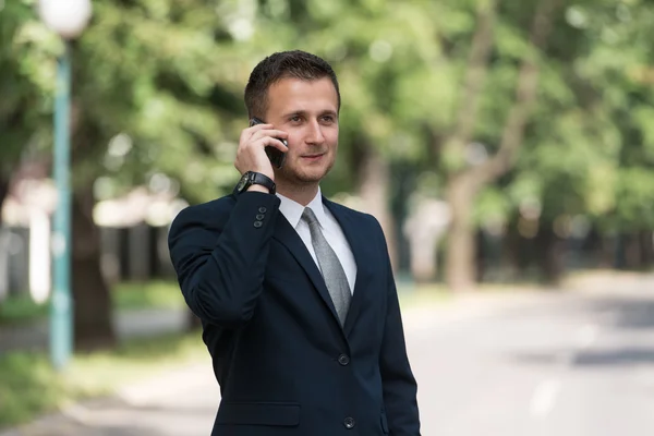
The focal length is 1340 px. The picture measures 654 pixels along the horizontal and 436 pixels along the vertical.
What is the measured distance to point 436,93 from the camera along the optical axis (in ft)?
97.0

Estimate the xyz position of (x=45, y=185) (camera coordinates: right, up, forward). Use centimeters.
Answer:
(-896, 102, 4266)

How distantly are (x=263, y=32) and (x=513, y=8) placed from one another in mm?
21708

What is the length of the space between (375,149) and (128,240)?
2026 cm

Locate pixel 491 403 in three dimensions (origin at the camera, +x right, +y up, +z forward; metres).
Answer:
(1.72, -1.95, 14.08)

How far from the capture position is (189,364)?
1789 centimetres

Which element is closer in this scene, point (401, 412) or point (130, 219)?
point (401, 412)

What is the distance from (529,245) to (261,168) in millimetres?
56261

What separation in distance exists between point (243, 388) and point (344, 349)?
27 centimetres

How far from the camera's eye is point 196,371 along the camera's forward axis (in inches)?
676

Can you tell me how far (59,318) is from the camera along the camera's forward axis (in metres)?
15.1

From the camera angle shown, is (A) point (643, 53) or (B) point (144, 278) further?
(B) point (144, 278)

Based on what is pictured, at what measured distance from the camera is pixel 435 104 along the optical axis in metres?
29.9

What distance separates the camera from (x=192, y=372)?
1697 cm

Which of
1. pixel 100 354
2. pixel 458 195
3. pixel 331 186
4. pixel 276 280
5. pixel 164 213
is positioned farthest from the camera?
pixel 164 213

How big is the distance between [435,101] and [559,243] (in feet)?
70.7

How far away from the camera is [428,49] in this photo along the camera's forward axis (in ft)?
85.4

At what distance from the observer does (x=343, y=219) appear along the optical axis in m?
3.65

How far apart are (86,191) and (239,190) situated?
1587 cm

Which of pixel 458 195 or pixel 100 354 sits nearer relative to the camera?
pixel 100 354

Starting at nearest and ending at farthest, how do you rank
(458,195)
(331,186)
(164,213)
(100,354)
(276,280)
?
1. (276,280)
2. (100,354)
3. (331,186)
4. (458,195)
5. (164,213)

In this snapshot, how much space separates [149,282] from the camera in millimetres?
46688

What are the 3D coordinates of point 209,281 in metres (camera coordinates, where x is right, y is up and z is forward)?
(-0.28, -0.15, 3.19)
